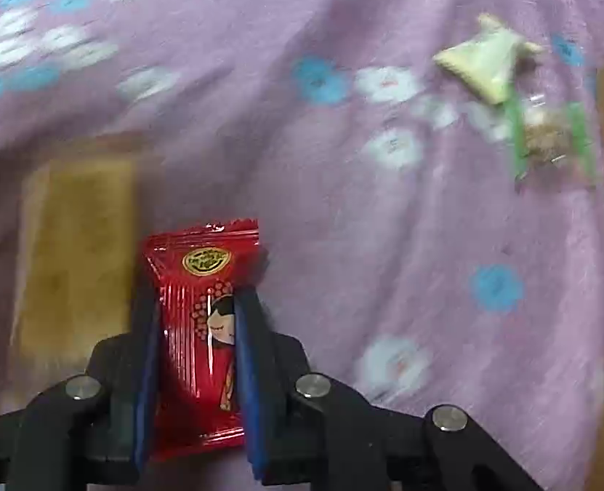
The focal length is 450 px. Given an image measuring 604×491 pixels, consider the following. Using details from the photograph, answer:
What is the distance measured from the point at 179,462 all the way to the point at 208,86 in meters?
0.138

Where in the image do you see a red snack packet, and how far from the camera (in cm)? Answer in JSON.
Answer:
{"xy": [201, 334], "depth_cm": 10.9}

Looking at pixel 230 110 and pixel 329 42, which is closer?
pixel 230 110

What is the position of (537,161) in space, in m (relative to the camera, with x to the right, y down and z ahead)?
(0.100, -0.030, 0.166)

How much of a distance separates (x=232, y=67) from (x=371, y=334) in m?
0.120

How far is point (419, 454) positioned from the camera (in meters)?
0.073

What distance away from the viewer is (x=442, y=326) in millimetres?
138

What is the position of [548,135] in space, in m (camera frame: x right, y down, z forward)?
(0.102, -0.039, 0.158)

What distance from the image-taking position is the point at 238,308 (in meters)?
0.111

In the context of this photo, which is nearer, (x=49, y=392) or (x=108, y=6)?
(x=49, y=392)

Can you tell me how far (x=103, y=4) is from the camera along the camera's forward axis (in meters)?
0.190

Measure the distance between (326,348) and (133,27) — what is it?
16.7 centimetres

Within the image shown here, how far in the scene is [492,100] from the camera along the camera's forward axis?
17.6cm

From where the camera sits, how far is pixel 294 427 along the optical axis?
0.078m

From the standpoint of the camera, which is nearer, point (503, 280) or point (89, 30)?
point (503, 280)

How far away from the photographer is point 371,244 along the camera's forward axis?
0.147m

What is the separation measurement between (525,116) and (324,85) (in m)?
0.087

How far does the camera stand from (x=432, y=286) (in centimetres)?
14.3
